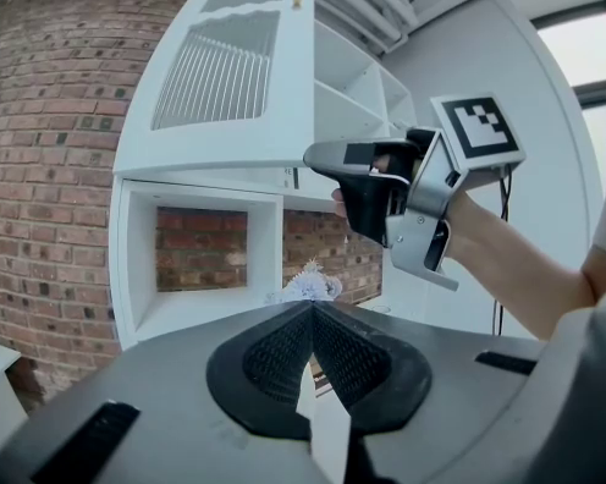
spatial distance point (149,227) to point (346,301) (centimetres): 82.7
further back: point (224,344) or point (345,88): point (345,88)
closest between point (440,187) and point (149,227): point (440,187)
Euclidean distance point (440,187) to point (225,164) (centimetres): 20.2
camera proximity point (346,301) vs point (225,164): point (225,164)
